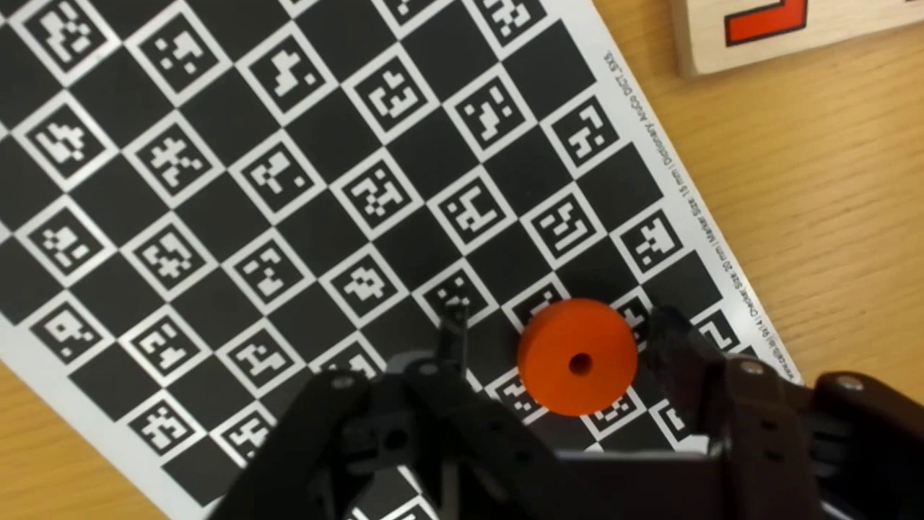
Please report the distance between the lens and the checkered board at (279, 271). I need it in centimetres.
15.7 centimetres
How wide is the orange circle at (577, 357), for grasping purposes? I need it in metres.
0.036 metres
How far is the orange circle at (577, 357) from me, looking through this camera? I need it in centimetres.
16.5 centimetres
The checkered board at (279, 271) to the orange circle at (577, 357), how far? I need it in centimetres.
9.5 centimetres
